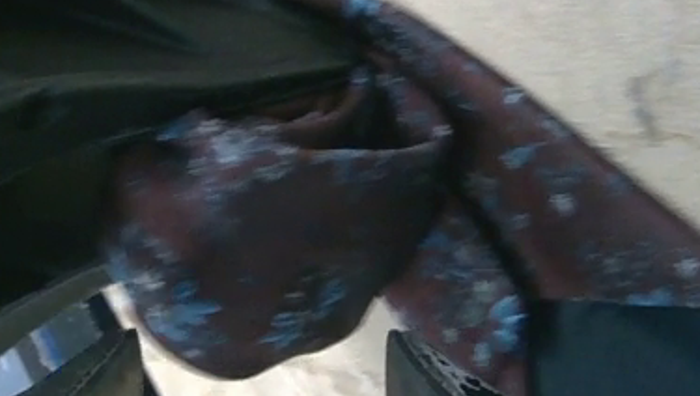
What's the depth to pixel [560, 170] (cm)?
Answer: Close to 16.7 centimetres.
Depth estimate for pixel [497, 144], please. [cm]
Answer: 17.4 centimetres from the camera.
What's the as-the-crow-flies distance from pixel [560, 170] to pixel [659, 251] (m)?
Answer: Close to 0.023 metres.
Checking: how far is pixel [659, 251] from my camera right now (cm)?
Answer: Maybe 15.8 centimetres.
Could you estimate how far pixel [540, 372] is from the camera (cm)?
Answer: Close to 18.8 centimetres.
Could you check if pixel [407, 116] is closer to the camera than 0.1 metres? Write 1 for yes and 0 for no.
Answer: 0
